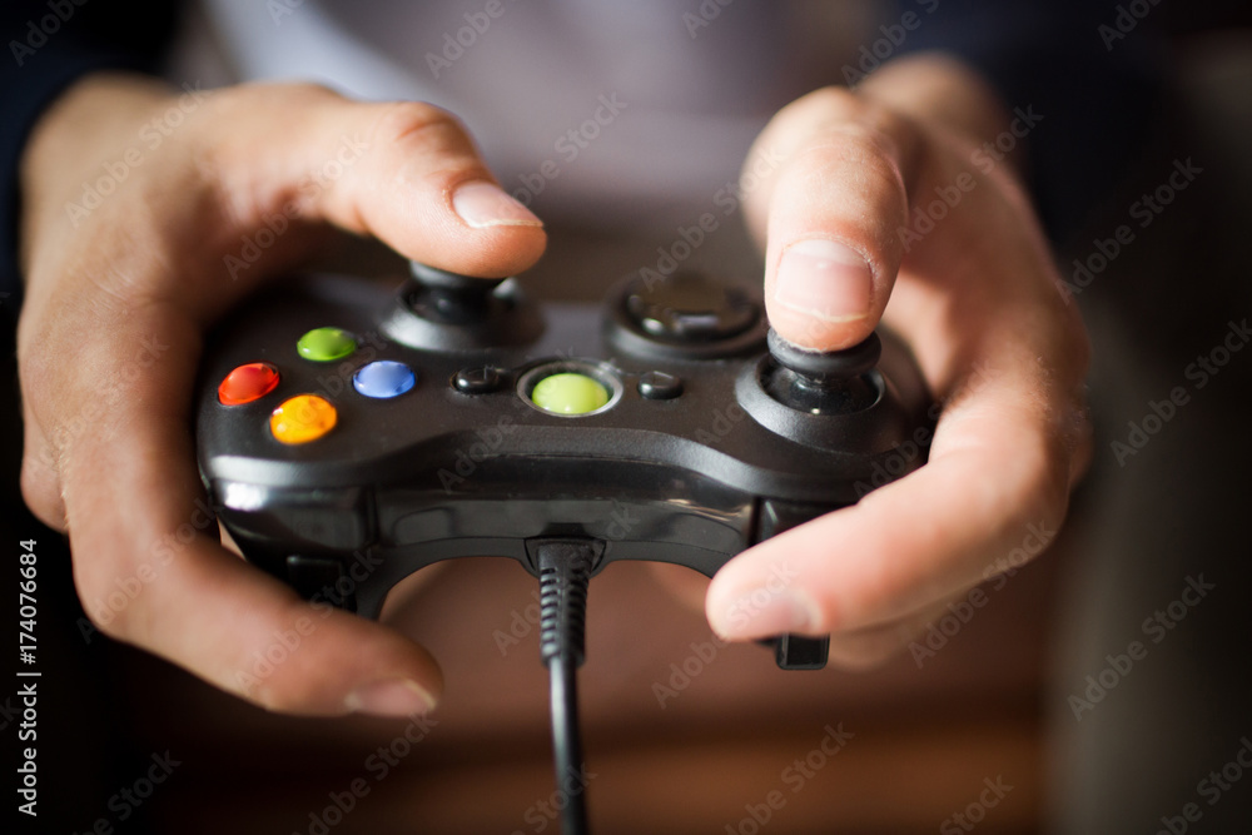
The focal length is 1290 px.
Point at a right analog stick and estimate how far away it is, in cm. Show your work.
Location: (824, 376)
Opposite edges: (768, 374), (880, 384)
Size in pixels = sqrt((880 - 768)^2 + (384 - 374)^2) = 112 px
True size: about 2.3 cm
Depth = focal length * true size / size in pixels = 1290 * 2.3 / 112 = 26.5 cm
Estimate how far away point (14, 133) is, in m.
0.355
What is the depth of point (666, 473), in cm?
25.7
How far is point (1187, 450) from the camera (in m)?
0.373
